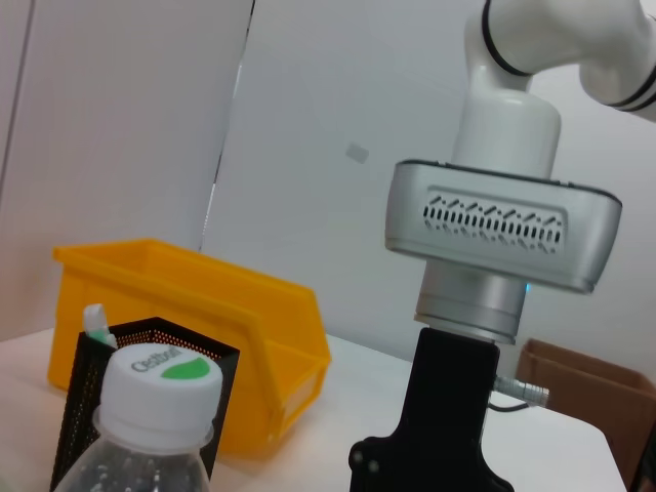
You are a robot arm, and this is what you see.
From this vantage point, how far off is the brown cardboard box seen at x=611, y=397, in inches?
~93.5 inches
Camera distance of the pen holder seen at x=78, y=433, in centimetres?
~36.9 centimetres
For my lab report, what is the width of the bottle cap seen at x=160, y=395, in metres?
~0.030 metres
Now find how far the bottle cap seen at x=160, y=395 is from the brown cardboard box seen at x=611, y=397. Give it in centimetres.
~254.3 centimetres
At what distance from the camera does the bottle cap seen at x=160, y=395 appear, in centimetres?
~16.0 centimetres
